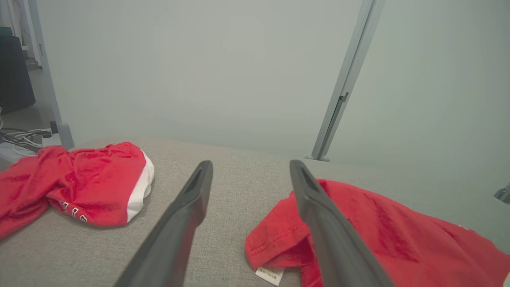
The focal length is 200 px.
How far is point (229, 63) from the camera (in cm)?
62.5
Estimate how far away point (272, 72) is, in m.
0.643
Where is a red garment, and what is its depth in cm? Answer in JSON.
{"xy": [432, 253], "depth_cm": 20.5}
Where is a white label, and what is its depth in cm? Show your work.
Location: (271, 274)
Endpoints: (258, 268), (281, 277)
Size in the image = √((281 - 258)² + (277 - 268)²) = 25 px
True size ≈ 2.5 cm
Depth = focal length × true size / size in the image = 200 × 2.5 / 25 = 20.0 cm
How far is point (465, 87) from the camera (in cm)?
67.5
